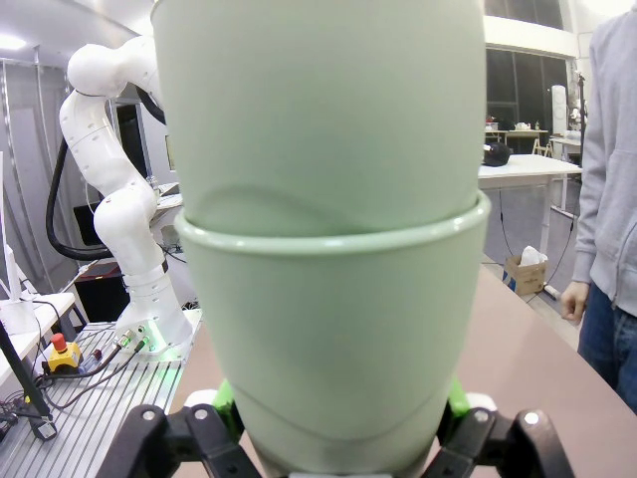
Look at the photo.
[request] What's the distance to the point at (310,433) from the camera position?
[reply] 8 cm.
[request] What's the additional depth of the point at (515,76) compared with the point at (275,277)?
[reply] 518 cm.
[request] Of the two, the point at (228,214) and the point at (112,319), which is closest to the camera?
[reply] The point at (228,214).
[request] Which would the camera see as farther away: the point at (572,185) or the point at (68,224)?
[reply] The point at (572,185).
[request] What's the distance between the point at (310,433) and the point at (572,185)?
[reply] 620 cm.
